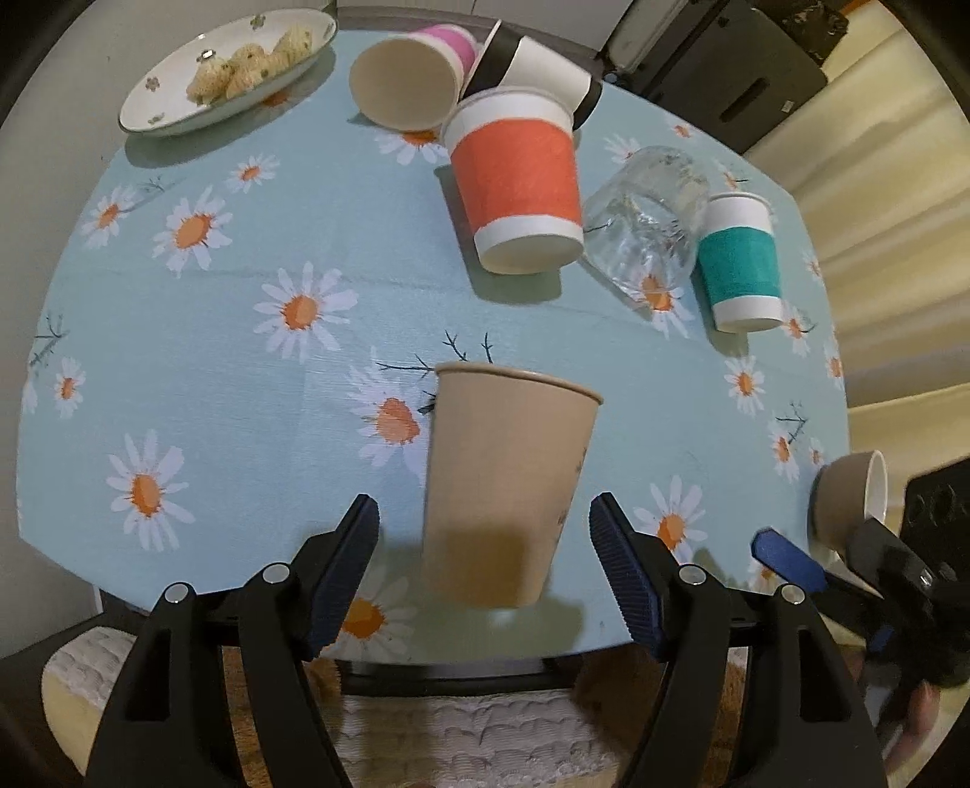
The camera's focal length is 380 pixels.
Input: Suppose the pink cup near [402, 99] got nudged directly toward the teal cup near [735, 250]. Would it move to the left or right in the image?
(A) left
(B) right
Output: B
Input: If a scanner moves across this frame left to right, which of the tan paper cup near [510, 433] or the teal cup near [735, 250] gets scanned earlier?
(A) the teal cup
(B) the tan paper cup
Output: B
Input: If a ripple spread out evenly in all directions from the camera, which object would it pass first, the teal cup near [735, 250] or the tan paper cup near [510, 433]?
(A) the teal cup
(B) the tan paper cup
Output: B
